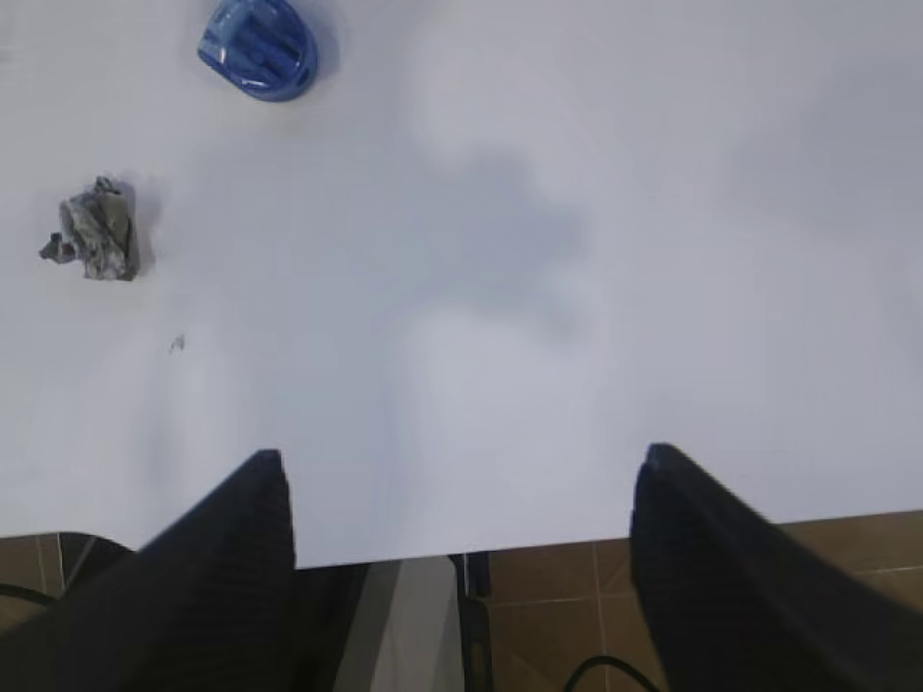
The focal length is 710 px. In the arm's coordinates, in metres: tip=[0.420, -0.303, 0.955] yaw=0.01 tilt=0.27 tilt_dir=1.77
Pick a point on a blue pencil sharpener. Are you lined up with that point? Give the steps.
Blue pencil sharpener: at (257, 43)
Spot straight below the gripper: (471, 315)
Gap right in the image: about -0.079 m
Gap up in the image: about 0.103 m
Image right, in the arm's axes = (cos(yaw), sin(yaw)) = (cos(0.01), sin(0.01)) = (1.000, 0.010)
Image up, in the arm's axes = (-sin(yaw), cos(yaw)) = (-0.010, 1.000)
Move = gap right * image right + gap up * image up = -0.079 * (1.000, 0.010) + 0.103 * (-0.010, 1.000) = (-0.080, 0.102) m
Goal = tip + move = (0.420, -0.303) + (-0.080, 0.102) = (0.340, -0.201) m
Distance to move = sqrt((-0.080)^2 + 0.102^2) = 0.130 m
Lined up (within 0.02 m)? 0.130 >= 0.02, so no
